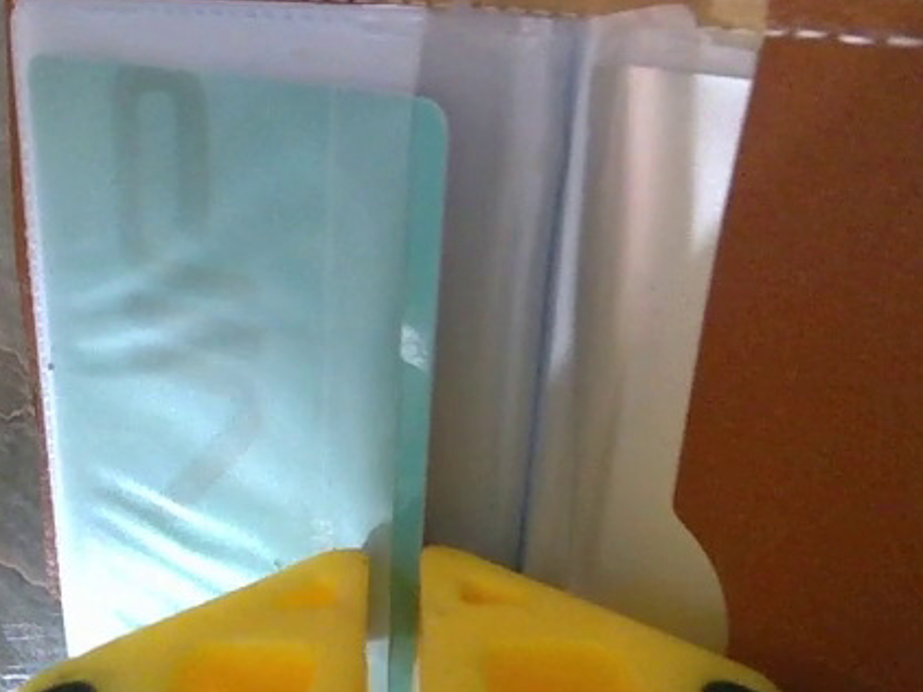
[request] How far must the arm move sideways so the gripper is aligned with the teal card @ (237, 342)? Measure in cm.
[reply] Left 1.7 cm
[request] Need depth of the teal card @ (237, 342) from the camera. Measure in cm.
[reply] ~9.2 cm
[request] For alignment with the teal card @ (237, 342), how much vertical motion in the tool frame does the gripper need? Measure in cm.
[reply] Up 2.5 cm
